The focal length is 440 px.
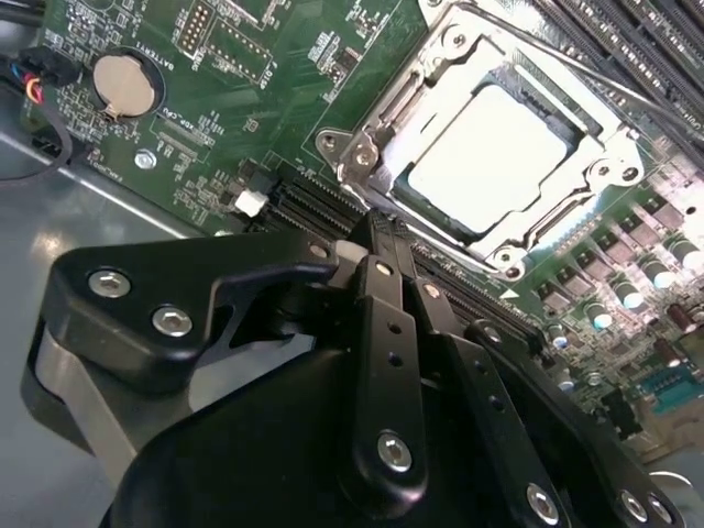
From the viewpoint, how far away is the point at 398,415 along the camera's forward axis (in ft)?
0.227

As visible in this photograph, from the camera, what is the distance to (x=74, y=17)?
137 millimetres

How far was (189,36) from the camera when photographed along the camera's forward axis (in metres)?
0.138

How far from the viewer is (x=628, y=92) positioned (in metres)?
0.140

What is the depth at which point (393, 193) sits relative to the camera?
6.41 inches

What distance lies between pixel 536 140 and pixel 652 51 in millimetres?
41

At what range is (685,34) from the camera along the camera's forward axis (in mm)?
130

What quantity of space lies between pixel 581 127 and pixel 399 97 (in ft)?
0.202

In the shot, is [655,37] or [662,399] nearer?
[655,37]

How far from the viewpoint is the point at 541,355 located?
0.630ft

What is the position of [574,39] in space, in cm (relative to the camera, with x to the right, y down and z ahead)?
(6.8, -6.8, 13.1)

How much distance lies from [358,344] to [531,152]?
0.101 metres

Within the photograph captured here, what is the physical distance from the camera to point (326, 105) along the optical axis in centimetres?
14.8

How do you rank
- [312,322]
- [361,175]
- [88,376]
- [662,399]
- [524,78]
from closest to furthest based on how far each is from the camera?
[88,376]
[312,322]
[524,78]
[361,175]
[662,399]

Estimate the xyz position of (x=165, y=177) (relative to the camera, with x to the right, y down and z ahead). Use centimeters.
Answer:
(-7.1, -3.2, 16.7)

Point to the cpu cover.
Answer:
(440, 61)

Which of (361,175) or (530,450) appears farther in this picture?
(361,175)

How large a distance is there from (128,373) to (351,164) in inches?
4.27
